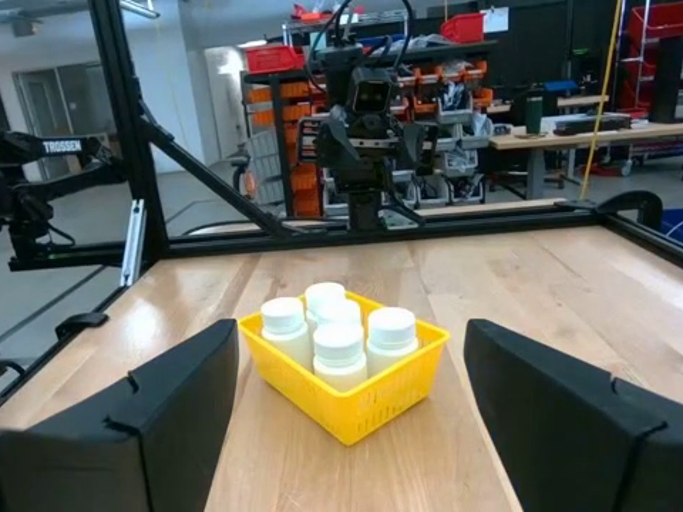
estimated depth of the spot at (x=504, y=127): 2.220 m
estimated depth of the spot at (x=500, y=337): 0.094 m
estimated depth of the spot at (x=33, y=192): 0.722 m
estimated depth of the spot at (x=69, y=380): 0.421 m
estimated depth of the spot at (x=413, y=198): 2.131 m
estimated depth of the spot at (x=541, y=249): 0.646 m
